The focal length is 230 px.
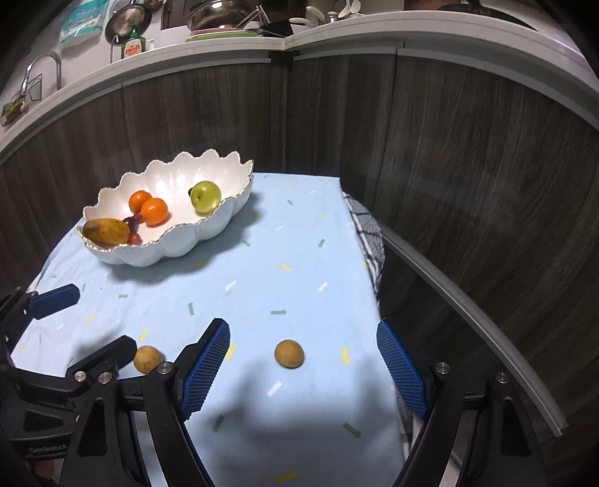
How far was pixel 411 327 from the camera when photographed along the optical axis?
0.414 metres

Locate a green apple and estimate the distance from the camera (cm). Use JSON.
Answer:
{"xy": [205, 197], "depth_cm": 29.9}

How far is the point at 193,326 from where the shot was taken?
0.637 ft

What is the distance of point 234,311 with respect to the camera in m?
0.209

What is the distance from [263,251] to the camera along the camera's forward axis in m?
0.275

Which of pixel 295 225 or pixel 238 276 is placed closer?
pixel 238 276

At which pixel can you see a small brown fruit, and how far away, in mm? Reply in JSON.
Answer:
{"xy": [288, 353], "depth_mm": 161}

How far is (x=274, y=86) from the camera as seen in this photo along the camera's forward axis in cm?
51.0

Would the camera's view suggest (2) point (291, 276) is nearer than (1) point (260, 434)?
No

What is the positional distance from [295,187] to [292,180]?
36 millimetres

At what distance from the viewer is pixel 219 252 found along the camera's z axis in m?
0.274

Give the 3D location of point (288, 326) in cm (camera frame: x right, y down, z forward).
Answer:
(-1.2, 6.1, 19.8)

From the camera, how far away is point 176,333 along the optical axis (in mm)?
187

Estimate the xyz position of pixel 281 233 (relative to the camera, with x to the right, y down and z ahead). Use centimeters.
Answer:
(-2.7, -3.1, 30.1)

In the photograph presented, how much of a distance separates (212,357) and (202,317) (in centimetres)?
12.8

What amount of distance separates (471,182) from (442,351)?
298 mm

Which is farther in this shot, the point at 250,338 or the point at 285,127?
the point at 285,127

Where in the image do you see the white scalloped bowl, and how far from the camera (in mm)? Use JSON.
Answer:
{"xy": [169, 240], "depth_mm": 202}

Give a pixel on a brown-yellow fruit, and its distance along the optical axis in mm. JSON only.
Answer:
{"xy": [107, 231], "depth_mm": 221}

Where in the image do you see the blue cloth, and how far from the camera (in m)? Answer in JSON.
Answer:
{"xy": [300, 262], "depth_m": 0.260}

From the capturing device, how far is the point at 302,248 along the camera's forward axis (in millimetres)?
278

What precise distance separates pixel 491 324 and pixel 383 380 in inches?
9.28
